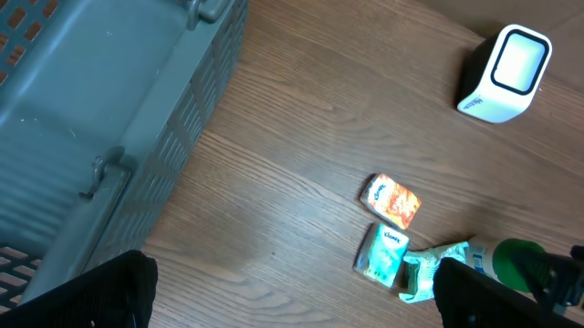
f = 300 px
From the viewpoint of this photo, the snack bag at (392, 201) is 422 millimeters away.
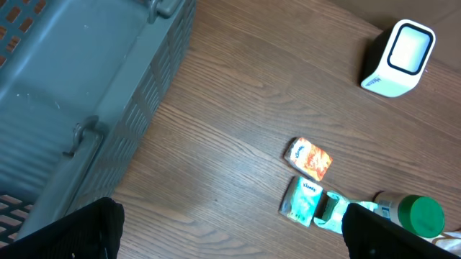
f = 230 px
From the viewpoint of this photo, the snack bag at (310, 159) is 422 millimeters away.
